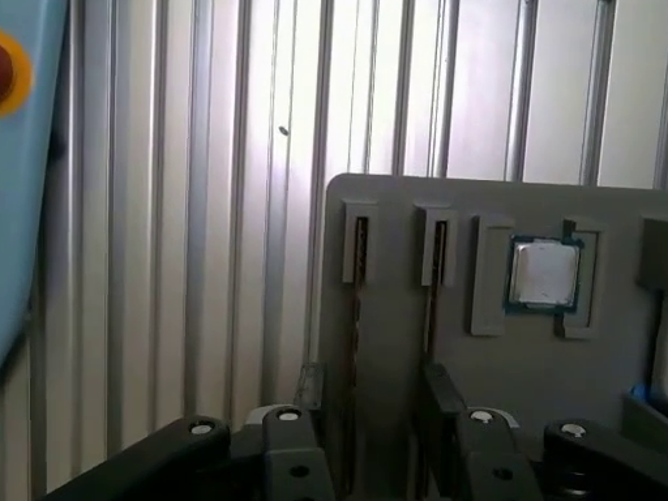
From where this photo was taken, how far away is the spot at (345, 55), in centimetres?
25.0 cm

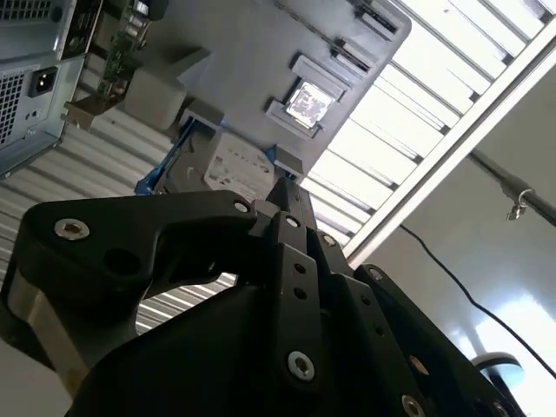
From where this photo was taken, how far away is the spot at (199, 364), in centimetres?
6.2 cm

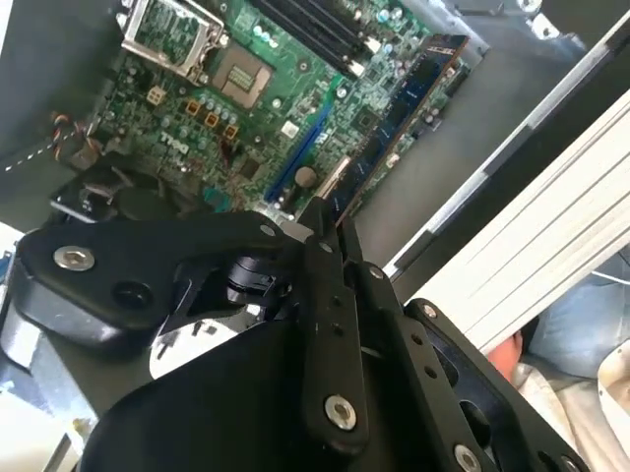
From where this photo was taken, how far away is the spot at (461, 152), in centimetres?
28.3 cm

